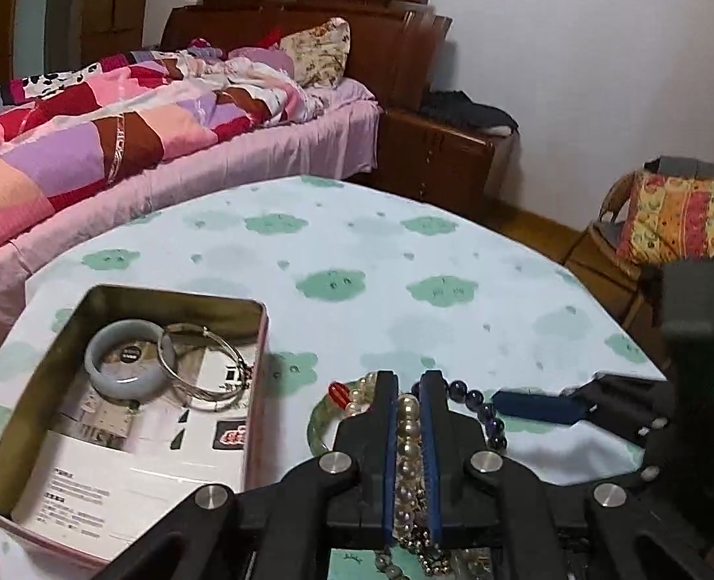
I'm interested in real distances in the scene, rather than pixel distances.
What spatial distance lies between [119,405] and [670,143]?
2056mm

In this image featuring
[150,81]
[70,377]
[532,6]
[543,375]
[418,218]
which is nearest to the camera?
[70,377]

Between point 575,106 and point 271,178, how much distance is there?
1.374 meters

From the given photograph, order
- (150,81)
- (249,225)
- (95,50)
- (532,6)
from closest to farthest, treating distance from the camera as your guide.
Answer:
(249,225), (150,81), (532,6), (95,50)

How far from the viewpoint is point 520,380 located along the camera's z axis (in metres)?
0.297

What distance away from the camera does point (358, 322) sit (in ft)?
1.111

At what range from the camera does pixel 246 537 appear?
0.066 m

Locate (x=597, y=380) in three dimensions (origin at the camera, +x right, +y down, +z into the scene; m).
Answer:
(0.142, 0.056, 0.206)

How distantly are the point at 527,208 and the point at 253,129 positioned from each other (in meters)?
1.366

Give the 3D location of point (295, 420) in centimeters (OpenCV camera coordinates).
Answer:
(-4.2, 8.6, 25.5)

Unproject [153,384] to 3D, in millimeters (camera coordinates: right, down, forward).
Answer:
(-142, 65, 247)

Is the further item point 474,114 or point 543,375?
point 474,114

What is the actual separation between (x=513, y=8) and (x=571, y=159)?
0.778m

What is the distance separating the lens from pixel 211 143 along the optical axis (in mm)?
1047

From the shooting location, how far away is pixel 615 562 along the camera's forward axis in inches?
1.73

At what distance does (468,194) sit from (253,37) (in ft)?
4.821

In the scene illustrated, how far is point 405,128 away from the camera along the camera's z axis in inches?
62.54

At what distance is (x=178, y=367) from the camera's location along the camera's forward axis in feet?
0.899

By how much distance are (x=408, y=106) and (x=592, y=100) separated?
85.5 cm

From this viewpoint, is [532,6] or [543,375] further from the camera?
[532,6]

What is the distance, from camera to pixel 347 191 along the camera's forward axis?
521mm

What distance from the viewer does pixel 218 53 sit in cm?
177.2
